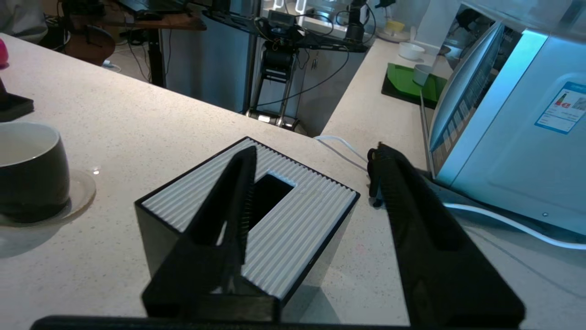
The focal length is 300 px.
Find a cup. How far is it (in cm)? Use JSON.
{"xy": [33, 159], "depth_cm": 30.5}
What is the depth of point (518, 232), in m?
0.486
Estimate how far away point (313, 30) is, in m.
1.416
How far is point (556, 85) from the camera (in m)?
0.408
